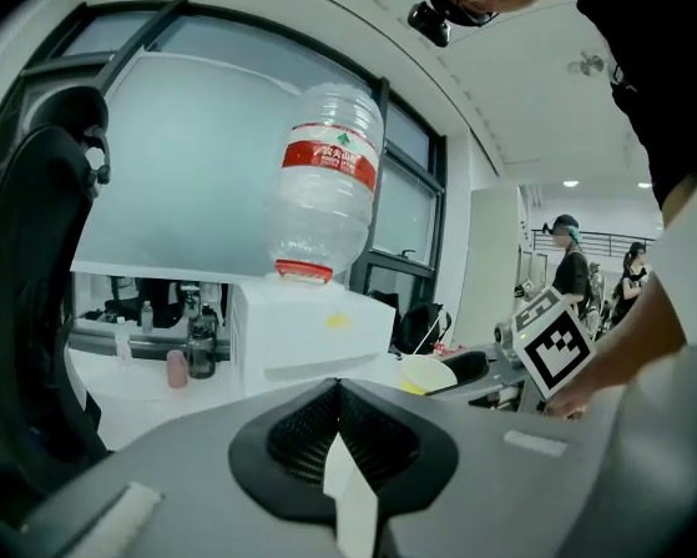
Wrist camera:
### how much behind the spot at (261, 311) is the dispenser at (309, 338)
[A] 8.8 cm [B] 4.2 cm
B

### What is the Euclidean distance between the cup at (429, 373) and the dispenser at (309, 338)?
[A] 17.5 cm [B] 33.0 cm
A

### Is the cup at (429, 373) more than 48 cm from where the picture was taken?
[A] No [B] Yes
A

